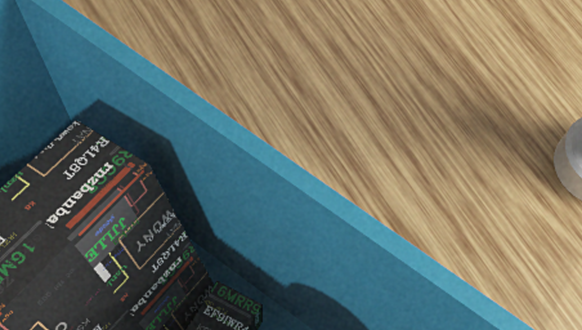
<question>Looking at this photo, what's the depth of the surface at 95,242 in centimeters? No need to be exact. Say it as you would aloud.</question>
<answer>forty-one centimetres</answer>
<question>Kindly provide the distance between the surface at 129,246 and the surface at 165,183. Answer in centimeters. No need to be exact. Say it as you would aloud.</question>
<answer>eight centimetres</answer>
<question>If I'm looking through this camera, how far away is the surface at 165,183 in centimeters? No need to be exact. Say it as you would aloud.</question>
<answer>fifty-one centimetres</answer>
